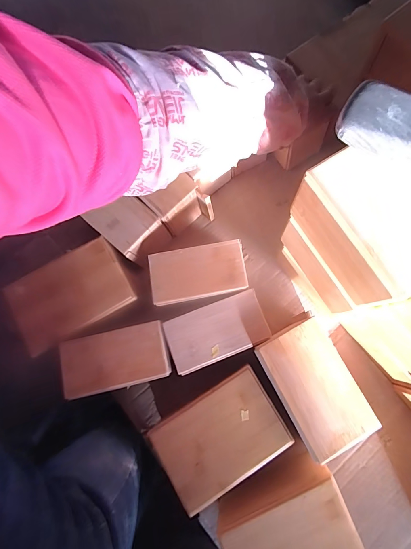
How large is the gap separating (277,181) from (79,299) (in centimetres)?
40.3

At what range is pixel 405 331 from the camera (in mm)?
343

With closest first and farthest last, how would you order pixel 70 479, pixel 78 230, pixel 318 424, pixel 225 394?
1. pixel 70 479
2. pixel 318 424
3. pixel 225 394
4. pixel 78 230

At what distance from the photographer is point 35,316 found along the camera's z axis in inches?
19.59

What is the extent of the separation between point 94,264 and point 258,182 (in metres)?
0.33

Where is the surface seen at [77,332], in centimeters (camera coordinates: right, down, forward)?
(-17.9, 8.2, 48.7)

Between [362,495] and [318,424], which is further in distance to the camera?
[362,495]

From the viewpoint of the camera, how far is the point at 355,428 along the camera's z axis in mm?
397

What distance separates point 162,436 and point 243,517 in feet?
0.49

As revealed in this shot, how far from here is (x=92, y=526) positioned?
28.0 centimetres

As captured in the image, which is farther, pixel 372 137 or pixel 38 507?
pixel 38 507

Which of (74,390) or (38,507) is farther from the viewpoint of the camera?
(74,390)

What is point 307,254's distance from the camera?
15.68 inches

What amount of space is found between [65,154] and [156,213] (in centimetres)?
32.9

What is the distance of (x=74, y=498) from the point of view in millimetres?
297

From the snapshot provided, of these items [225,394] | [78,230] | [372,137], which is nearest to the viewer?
[372,137]

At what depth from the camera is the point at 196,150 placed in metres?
0.29

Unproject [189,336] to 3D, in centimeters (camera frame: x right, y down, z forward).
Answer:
(-1.8, 8.8, 46.4)

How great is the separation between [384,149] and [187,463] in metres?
0.44

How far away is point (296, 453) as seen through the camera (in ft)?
1.65

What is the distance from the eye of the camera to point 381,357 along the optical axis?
1.553ft

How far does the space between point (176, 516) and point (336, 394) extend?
0.43 metres

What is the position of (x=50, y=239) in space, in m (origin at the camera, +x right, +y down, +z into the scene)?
(-0.290, -0.069, 0.645)
